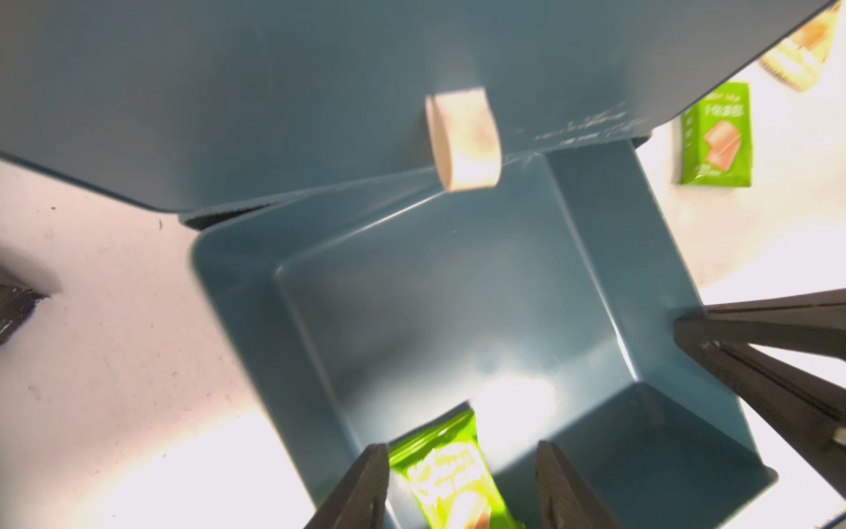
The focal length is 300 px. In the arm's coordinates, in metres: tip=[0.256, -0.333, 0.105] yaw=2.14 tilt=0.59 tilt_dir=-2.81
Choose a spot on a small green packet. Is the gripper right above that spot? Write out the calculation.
Small green packet: pixel (715, 122)
Going straight down, the gripper lands at: (412, 374)
Gap right in the picture ≈ 0.215 m
Gap up in the picture ≈ 0.159 m
Picture right, in the arm's axes = (cos(yaw), sin(yaw)) = (cos(2.14), sin(2.14)) = (-0.539, 0.842)
Picture up, in the arm's axes = (-sin(yaw), cos(yaw)) = (-0.842, -0.539)
Move = gap right · picture right + gap up · picture up = 0.215 · (-0.539, 0.842) + 0.159 · (-0.842, -0.539) = (-0.250, 0.095) m
Target = tip + move = (0.256, -0.333) + (-0.250, 0.095) = (0.006, -0.238) m
Distance to move = √((-0.250)² + 0.095²) = 0.267 m
Lined up (within 0.02 m)? 0.267 ≥ 0.02, so no
